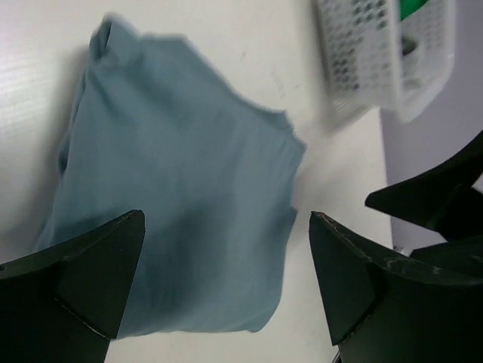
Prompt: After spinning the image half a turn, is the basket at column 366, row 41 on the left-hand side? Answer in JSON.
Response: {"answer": "yes"}

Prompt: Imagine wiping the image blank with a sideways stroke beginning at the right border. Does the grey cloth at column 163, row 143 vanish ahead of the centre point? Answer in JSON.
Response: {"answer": "no"}

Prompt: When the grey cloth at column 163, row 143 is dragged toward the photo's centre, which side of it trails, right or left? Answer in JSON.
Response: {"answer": "left"}

